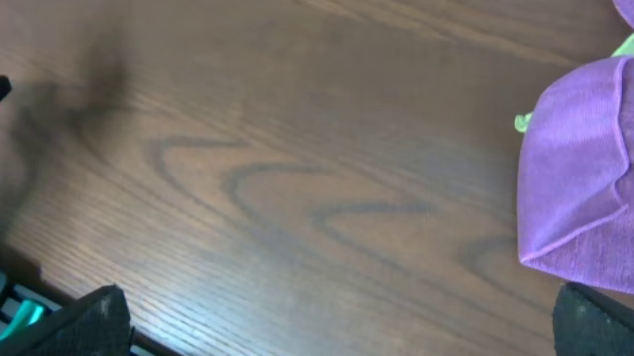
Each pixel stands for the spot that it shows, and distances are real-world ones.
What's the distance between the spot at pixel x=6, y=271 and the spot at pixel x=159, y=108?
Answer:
22 cm.
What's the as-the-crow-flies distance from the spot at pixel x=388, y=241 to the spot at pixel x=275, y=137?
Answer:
16 cm.
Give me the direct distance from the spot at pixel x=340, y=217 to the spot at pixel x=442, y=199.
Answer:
10 cm.
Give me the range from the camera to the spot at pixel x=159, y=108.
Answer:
49 cm.
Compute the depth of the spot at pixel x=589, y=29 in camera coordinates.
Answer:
43 cm.
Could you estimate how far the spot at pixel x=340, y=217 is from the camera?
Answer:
42 cm.
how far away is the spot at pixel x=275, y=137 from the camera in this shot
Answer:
45 cm.
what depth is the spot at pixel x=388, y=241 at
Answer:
40 cm.
